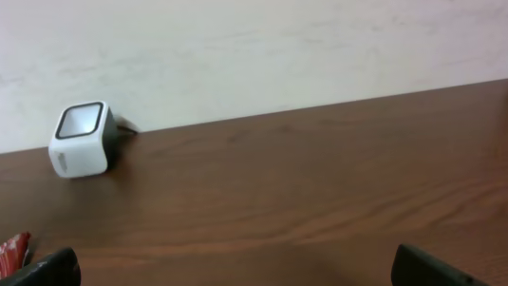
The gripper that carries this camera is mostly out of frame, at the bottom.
The off-center distance of the red-brown candy wrapper from the gripper centerline is 0.241 meters to the left.
To be level with the red-brown candy wrapper, the gripper must still advance 0.177 meters.
